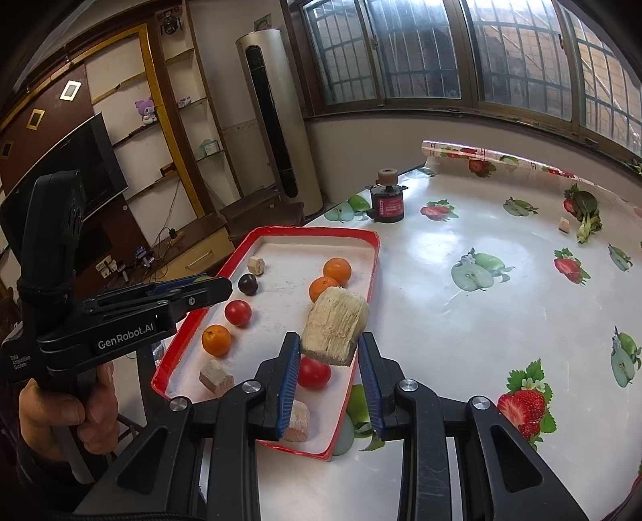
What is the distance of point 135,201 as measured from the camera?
1.474 metres

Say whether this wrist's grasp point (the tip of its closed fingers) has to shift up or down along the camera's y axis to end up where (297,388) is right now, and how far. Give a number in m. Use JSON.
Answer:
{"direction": "down", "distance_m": 0.072}

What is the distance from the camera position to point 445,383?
195 millimetres

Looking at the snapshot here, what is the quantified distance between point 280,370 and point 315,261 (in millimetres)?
274

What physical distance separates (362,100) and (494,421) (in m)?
2.006

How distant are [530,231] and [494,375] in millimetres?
305

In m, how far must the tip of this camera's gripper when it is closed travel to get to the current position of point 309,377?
0.092

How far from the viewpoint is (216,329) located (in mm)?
250

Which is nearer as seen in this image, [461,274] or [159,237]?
[461,274]

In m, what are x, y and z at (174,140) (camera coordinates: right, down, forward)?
(-1.177, -1.047, 1.418)

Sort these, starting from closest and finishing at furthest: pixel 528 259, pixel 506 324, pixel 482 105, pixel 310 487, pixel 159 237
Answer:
pixel 310 487 → pixel 506 324 → pixel 528 259 → pixel 482 105 → pixel 159 237

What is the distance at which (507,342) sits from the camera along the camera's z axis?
0.670ft

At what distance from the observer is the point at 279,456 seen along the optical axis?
0.172 metres

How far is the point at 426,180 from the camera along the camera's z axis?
1.764 feet

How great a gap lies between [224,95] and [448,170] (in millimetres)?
1995

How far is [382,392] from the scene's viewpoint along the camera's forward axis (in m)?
0.080

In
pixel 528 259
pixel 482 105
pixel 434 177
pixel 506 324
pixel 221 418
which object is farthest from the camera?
pixel 482 105

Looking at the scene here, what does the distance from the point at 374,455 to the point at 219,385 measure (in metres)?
0.152

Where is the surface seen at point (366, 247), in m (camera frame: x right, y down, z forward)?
(0.058, -0.043, 0.366)

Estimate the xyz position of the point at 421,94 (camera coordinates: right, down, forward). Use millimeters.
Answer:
(630, -1213, 1233)

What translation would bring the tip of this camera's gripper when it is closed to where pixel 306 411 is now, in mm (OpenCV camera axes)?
(-19, 75, 51)

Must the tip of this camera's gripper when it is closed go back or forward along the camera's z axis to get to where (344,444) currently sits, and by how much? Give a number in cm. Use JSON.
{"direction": "forward", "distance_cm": 4.5}

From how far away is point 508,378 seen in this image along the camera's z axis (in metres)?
0.176

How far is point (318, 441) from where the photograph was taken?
6.97 inches

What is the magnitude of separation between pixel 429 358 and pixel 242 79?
236.8 cm

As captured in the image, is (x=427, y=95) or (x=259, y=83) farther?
(x=259, y=83)

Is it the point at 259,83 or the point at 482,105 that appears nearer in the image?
the point at 482,105
